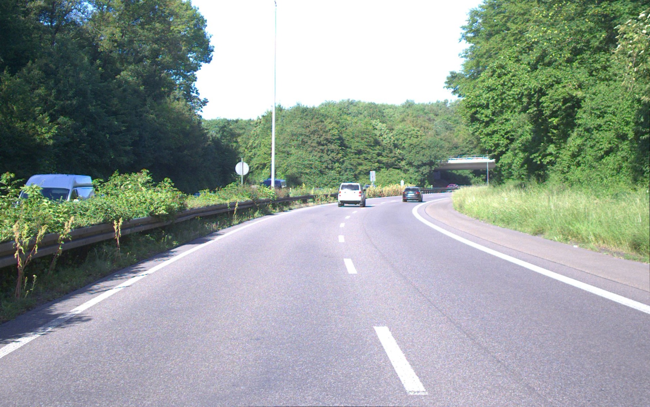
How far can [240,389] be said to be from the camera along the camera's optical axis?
28.9 feet

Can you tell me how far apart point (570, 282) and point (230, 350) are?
33.0 feet

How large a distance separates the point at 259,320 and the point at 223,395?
16.0 ft

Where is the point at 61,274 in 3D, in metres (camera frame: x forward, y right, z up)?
(16.50, -3.72, -1.06)

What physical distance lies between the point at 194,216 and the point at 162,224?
6.20m

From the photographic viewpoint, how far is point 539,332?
12.7m

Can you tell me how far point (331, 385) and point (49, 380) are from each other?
2215mm

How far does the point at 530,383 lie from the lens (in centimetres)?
927

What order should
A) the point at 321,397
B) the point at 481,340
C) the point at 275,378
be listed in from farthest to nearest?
the point at 481,340, the point at 275,378, the point at 321,397

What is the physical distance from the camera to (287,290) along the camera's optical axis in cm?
1721

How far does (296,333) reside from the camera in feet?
40.4

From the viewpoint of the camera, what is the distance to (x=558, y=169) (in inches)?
2492

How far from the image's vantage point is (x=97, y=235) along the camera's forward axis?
796 inches

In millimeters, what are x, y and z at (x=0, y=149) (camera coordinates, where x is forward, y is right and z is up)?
(71768, -19957, 3083)

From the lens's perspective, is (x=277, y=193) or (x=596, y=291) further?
(x=277, y=193)

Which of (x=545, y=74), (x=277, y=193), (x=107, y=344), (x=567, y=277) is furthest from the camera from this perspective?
(x=277, y=193)

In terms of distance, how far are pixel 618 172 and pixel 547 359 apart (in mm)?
37810

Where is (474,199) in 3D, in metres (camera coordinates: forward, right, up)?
(71.92, 9.40, -0.01)

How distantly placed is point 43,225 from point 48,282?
38.4 inches

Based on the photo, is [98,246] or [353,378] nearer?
[353,378]

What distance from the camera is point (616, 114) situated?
161ft

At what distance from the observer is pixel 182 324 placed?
12.9 meters

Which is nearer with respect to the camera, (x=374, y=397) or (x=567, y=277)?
(x=374, y=397)
